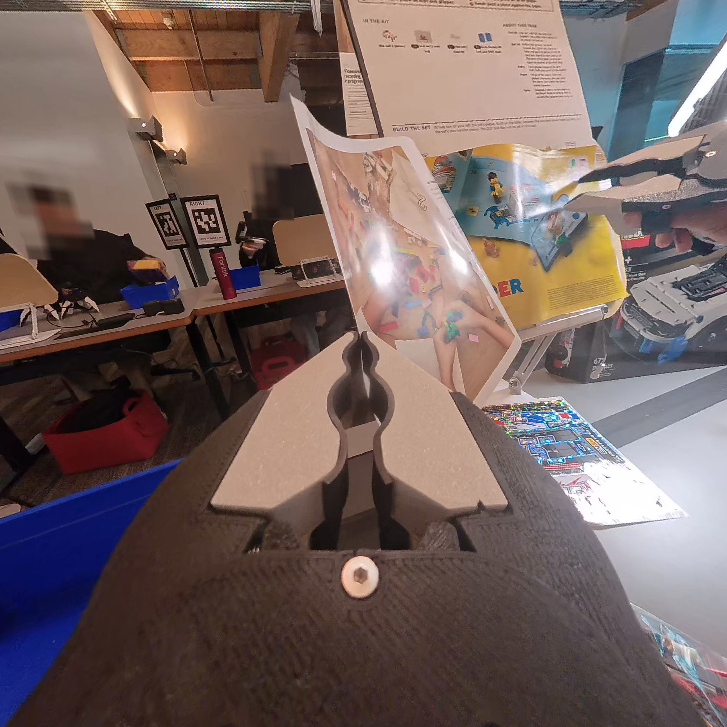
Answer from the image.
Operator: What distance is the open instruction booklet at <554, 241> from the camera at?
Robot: I'd estimate 0.358 m.
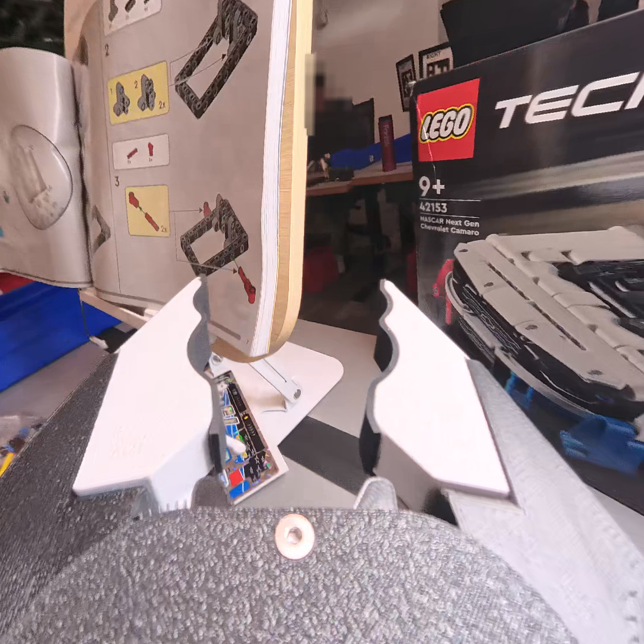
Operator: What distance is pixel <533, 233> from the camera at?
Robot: I'd estimate 0.189 m.
